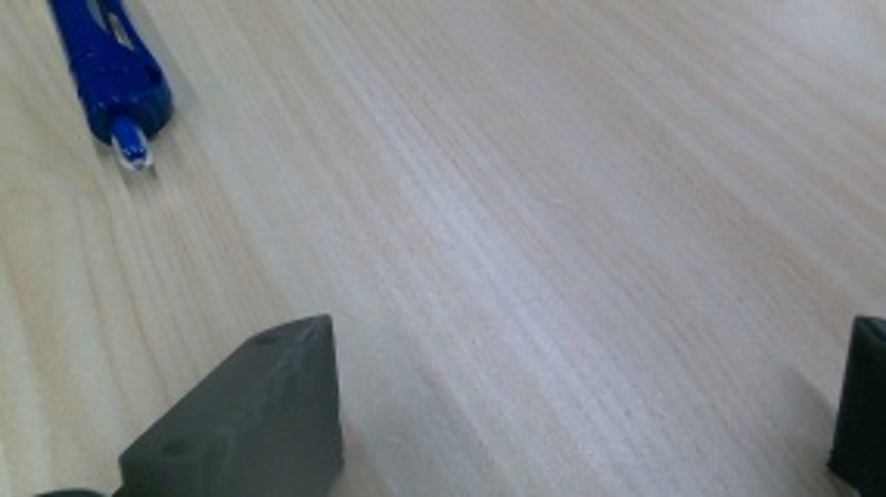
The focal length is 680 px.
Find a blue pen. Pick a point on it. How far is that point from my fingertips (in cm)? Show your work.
Where the fingertips would meet: at (584, 355), depth: about 11.2 cm
Blue pen: at (116, 72), depth: about 13.1 cm
Ahead = object depth - fingertip depth = 13.1 - 11.2 = 1.9 cm
Right of the fingertips: about -9.0 cm
Down from the fingertips: about -5.4 cm
Straight-line distance = sqrt(ahead^2 + right^2 + down^2) = sqrt(1.9^2 + (-9.0)^2 + (-5.4)^2) = 10.7 cm
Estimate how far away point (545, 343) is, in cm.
11.3
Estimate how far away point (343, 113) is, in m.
0.138
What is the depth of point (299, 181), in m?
0.129
